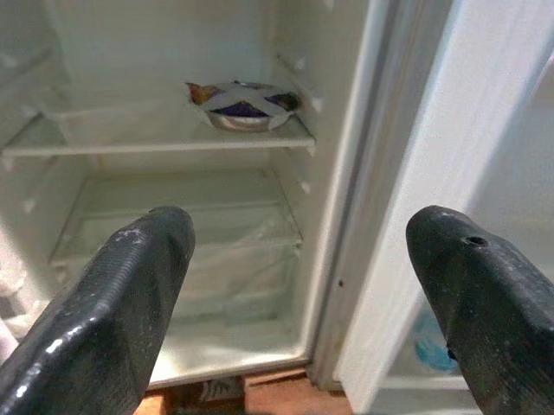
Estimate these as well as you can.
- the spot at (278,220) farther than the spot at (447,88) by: 34.6 cm
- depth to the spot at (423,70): 28.4 cm
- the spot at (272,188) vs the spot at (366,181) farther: The spot at (272,188)
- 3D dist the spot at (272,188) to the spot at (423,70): 45.3 cm
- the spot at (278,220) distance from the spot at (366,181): 29.3 cm
